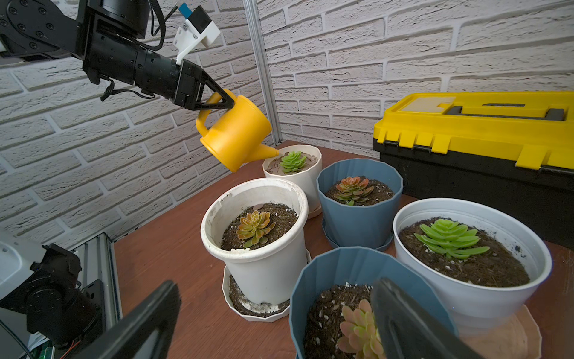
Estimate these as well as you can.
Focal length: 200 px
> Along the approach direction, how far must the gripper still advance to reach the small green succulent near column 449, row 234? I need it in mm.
In the pointing direction, the distance still to close between the jaws and the small green succulent near column 449, row 234 is 124 mm.
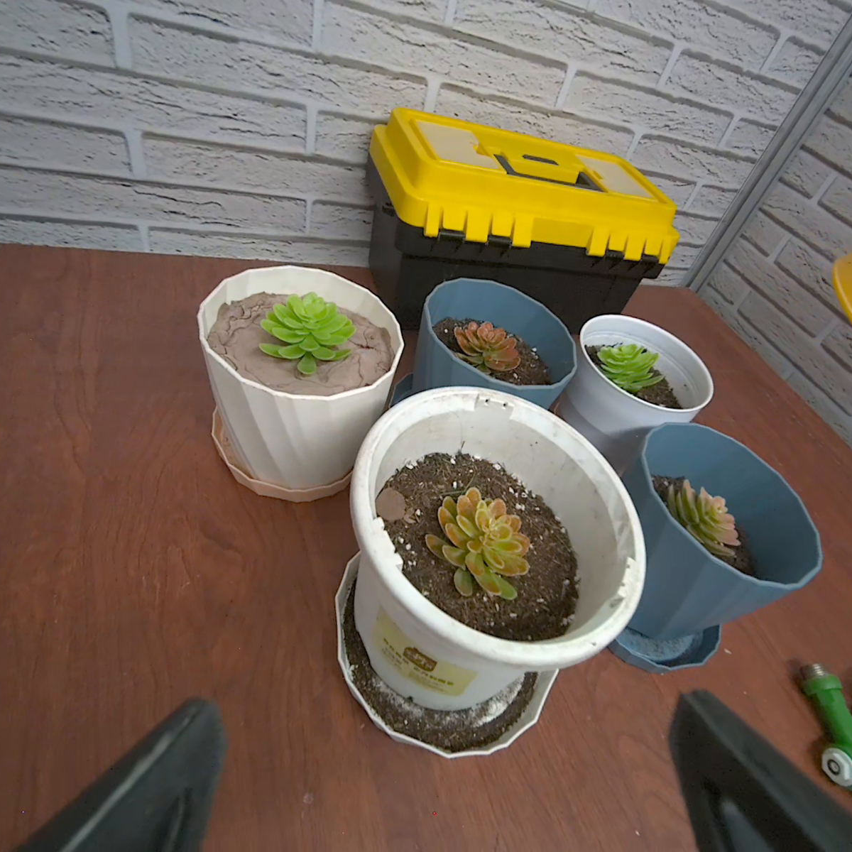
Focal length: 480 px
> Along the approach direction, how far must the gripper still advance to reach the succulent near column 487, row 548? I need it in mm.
In the pointing direction, the distance still to close between the jaws and the succulent near column 487, row 548 is 154 mm.
